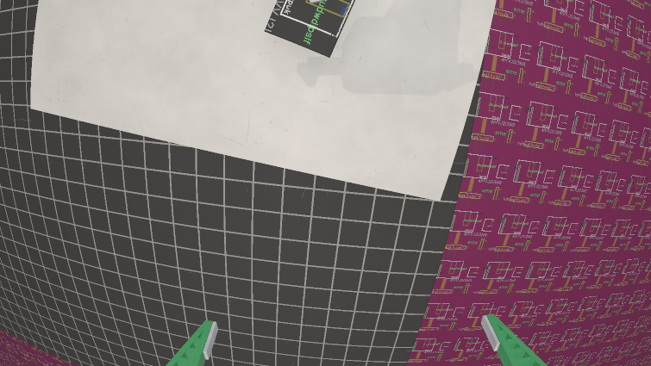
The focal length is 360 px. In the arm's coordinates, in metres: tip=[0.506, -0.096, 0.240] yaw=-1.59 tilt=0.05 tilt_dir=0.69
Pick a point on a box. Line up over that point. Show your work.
Box: pixel (321, 15)
Going straight down, the gripper lands at: (343, 156)
Error right in the picture ≈ -0.019 m
Error up in the picture ≈ 0.129 m
Picture right, in the arm's axes = (cos(yaw), sin(yaw)) = (cos(-1.59), sin(-1.59)) = (-0.019, -1.000)
Picture up, in the arm's axes = (-sin(yaw), cos(yaw)) = (1.000, -0.019)
Move = error right × picture right + error up × picture up = -0.019 × (-0.019, -1.000) + 0.129 × (1.000, -0.019) = (0.129, 0.017) m
Goal = tip + move = (0.506, -0.096) + (0.129, 0.017) = (0.635, -0.079) m
Length of the move = √(0.129² + 0.017²) = 0.130 m
Lined up to begin with (within 0.02 m)? 0.130 ≥ 0.02, so no
